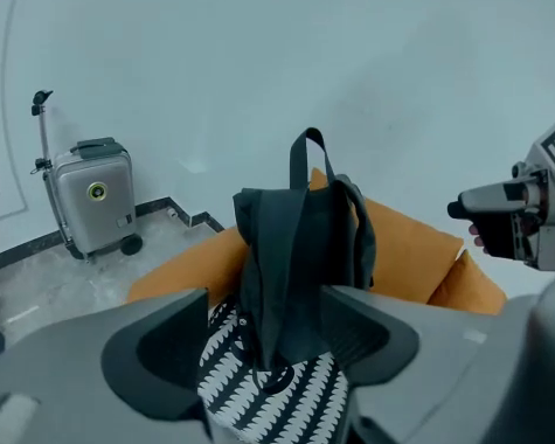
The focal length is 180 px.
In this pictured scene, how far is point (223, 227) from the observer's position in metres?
1.153

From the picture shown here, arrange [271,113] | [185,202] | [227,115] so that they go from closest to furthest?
[271,113] → [227,115] → [185,202]

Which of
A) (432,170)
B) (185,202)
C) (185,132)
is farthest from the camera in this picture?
(185,202)

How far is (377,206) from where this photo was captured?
51.7 cm

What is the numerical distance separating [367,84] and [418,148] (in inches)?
11.48

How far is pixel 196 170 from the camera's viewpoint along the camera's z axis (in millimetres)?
1003

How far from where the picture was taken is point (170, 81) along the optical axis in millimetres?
686

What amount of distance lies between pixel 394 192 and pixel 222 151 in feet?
2.829

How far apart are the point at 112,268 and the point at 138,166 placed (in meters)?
0.600

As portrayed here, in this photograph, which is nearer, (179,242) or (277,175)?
(277,175)

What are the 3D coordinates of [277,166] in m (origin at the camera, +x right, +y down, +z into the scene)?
(0.001, -0.257, 0.788)

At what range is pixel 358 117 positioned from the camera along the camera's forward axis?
0.548 m

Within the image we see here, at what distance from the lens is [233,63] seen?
672 millimetres

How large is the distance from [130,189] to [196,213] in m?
0.526

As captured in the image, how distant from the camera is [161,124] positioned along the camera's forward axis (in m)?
0.814

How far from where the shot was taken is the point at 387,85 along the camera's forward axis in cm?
45.4

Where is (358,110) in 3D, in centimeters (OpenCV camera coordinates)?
(29.8, -40.0, 53.7)

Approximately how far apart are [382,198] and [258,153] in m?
0.583

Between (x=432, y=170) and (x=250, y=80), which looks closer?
(x=432, y=170)

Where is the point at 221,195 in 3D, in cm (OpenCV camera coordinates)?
(-34.6, -16.0, 104.6)

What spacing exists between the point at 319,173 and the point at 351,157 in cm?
17.1

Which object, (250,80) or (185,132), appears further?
(185,132)

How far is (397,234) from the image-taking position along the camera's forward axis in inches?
18.10
